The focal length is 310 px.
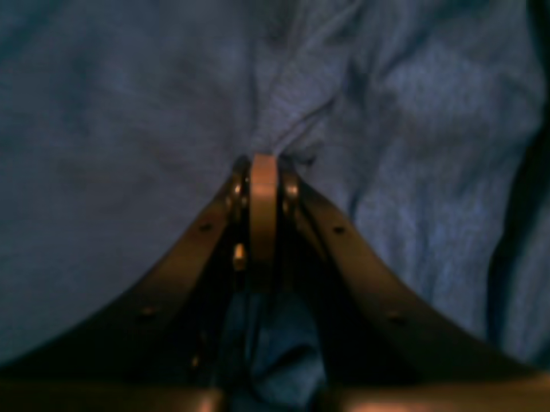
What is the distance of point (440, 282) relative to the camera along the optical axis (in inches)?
6.09

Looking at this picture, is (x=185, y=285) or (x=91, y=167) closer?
(x=185, y=285)

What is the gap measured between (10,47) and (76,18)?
35 millimetres

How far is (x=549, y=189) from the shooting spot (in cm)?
14.5

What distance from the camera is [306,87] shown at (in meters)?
0.14

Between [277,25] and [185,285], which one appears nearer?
[185,285]

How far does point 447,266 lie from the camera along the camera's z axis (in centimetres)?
15.4

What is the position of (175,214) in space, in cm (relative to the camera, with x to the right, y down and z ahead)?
(-4.8, 0.4, 15.2)

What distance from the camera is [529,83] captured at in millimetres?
145

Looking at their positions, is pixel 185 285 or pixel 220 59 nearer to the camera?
pixel 185 285

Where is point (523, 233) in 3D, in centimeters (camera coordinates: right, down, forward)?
(11.5, 1.3, 14.6)

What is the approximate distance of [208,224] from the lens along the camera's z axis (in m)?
0.09

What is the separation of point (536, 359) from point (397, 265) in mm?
81

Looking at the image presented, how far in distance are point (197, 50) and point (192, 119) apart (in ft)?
0.10

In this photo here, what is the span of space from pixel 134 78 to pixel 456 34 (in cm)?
14.9

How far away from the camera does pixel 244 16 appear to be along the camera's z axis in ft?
0.46

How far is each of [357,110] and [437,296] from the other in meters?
0.10

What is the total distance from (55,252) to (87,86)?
82mm

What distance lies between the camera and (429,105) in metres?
0.15

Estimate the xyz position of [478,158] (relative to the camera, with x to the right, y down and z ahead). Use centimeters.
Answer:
(9.6, -2.2, 14.9)

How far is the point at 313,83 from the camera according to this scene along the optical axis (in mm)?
144
